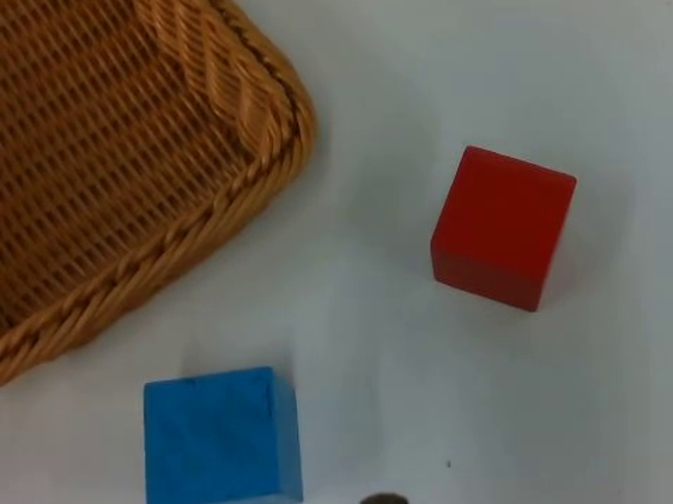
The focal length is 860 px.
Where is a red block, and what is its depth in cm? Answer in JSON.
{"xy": [504, 210], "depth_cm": 35.5}
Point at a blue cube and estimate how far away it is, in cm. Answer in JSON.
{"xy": [220, 431], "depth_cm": 32.8}
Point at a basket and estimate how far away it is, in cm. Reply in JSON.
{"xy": [158, 121], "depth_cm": 40.8}
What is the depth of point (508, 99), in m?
0.426
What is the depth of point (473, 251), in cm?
35.0
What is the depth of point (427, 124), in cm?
42.2
